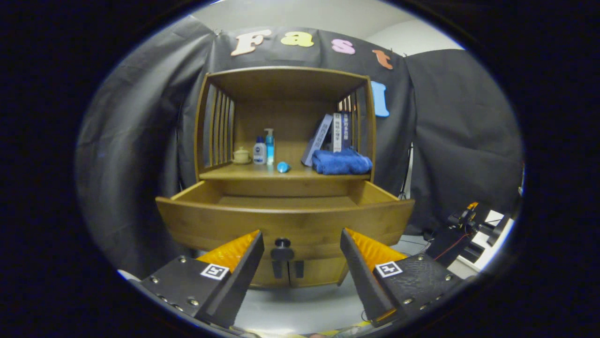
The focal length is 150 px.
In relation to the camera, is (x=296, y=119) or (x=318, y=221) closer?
(x=318, y=221)

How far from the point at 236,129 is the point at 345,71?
773 mm

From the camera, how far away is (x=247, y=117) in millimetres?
709

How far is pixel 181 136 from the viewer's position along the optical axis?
2.087 feet

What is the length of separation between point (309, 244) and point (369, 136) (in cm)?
40.2

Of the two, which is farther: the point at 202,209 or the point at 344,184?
the point at 344,184

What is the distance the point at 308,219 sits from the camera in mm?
212

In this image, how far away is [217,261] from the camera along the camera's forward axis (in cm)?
8.0

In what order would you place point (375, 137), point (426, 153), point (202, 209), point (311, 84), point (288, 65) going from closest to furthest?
point (202, 209) < point (375, 137) < point (311, 84) < point (288, 65) < point (426, 153)

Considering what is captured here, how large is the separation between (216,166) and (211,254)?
0.53 metres

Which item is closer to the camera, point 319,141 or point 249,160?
point 319,141

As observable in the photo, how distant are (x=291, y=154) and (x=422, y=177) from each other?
1.00 m

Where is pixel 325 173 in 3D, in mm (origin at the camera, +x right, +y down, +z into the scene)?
(62, -6, 440)

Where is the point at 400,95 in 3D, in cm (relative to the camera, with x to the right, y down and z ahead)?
(69.4, -65.3, 78.8)

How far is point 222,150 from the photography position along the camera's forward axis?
0.58 meters

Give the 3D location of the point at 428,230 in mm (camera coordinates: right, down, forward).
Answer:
(1100, 562, 927)

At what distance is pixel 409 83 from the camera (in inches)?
29.45

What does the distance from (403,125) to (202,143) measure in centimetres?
115.9

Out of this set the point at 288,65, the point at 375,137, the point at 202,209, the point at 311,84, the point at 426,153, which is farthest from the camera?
the point at 426,153

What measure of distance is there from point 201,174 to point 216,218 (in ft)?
0.92

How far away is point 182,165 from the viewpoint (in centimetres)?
67.1

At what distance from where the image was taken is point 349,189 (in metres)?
0.56

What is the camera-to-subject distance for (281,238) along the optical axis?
8.50 inches
